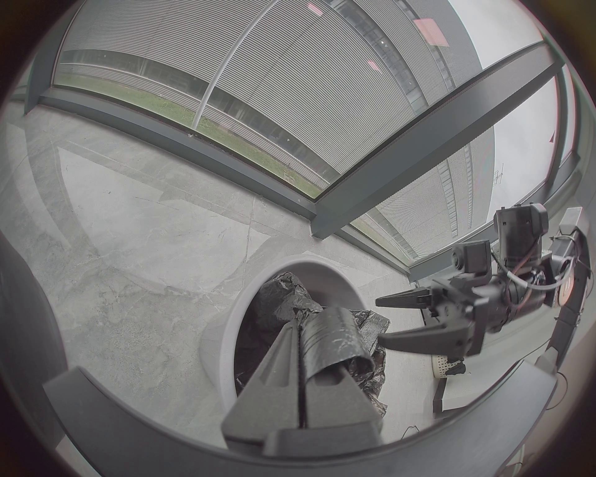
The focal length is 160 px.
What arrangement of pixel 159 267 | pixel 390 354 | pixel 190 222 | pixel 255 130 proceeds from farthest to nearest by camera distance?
pixel 390 354
pixel 255 130
pixel 190 222
pixel 159 267

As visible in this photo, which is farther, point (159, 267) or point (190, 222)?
point (190, 222)

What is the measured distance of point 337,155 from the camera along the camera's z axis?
1.790ft

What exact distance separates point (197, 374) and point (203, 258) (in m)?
0.239

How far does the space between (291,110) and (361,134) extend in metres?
0.251

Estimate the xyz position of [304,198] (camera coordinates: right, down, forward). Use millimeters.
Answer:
(28, -170, 669)

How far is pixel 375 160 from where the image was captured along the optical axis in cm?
51.2

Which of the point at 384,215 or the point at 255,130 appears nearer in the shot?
the point at 255,130

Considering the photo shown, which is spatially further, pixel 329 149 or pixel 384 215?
pixel 384 215

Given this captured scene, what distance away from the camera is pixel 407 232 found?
100.4 cm

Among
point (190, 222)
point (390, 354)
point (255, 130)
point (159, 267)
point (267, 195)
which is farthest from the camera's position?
point (390, 354)

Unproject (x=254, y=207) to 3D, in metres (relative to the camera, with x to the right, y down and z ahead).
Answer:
(-0.142, -0.103, 0.516)

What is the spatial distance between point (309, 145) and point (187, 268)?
51.8cm

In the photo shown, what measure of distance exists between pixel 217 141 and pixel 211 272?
1.414ft

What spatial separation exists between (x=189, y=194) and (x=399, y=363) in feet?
4.227

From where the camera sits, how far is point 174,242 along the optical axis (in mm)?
300

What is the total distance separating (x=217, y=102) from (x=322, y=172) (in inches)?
17.53

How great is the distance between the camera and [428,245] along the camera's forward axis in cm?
118.5

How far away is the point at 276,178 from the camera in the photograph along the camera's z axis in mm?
596

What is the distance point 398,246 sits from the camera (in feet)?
3.759

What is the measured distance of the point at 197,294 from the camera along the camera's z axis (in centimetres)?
28.7

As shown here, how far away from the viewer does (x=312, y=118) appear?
43.4 centimetres

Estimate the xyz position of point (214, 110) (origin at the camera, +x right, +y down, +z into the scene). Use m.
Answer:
(-0.253, -0.392, 0.375)
